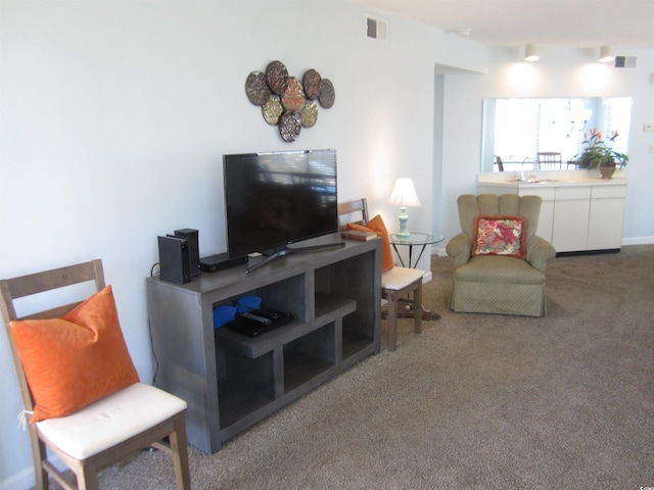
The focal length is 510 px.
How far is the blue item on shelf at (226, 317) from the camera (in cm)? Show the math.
Edges: (221, 305), (220, 327)
Actual span parallel to the image plane ≈ 11.8 cm
Span in the image = √((221 − 220)² + (327 − 305)²) = 22 px
Depth = focal length × actual span / span in the image = 510 × 11.8 / 22 = 273.5 cm
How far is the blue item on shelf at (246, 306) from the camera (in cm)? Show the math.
Edges: (234, 306), (262, 300)
Actual span parallel to the image plane ≈ 15.8 cm
Span in the image = √((262 − 234)² + (306 − 300)²) = 29 px
Depth = focal length × actual span / span in the image = 510 × 15.8 / 29 = 277.9 cm
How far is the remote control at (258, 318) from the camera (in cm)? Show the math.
Edges: (242, 313), (271, 322)
Actual span parallel to the image plane ≈ 16.3 cm
Span in the image = √((271 − 242)² + (322 − 313)²) = 30 px
Depth = focal length × actual span / span in the image = 510 × 16.3 / 30 = 277.1 cm
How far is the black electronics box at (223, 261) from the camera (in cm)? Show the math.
Edges: (199, 267), (247, 256)
Actual span parallel to the image plane ≈ 25.3 cm
Span in the image = √((247 − 199)² + (267 − 256)²) = 49 px
Depth = focal length × actual span / span in the image = 510 × 25.3 / 49 = 263.3 cm
